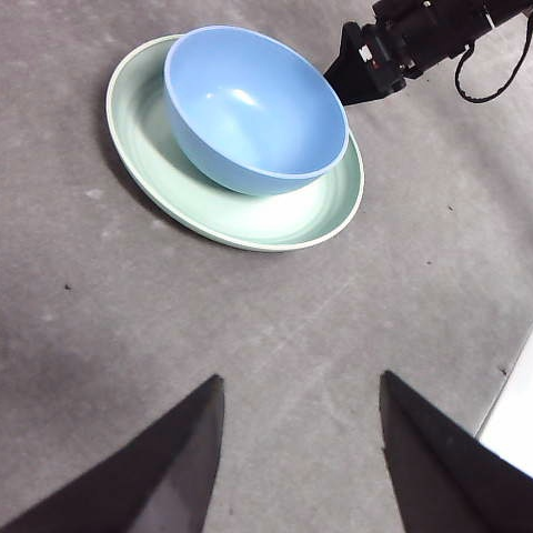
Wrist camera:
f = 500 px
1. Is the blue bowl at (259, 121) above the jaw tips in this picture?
yes
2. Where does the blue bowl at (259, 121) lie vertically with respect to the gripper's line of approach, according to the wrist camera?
0.038 m up
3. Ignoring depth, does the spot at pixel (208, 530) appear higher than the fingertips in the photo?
no
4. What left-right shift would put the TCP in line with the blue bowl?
0.037 m to the left
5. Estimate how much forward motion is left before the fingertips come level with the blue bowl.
approx. 0.324 m
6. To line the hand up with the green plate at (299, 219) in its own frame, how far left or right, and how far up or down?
0.005 m to the left; 0.031 m down
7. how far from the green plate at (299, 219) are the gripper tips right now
approx. 0.276 m
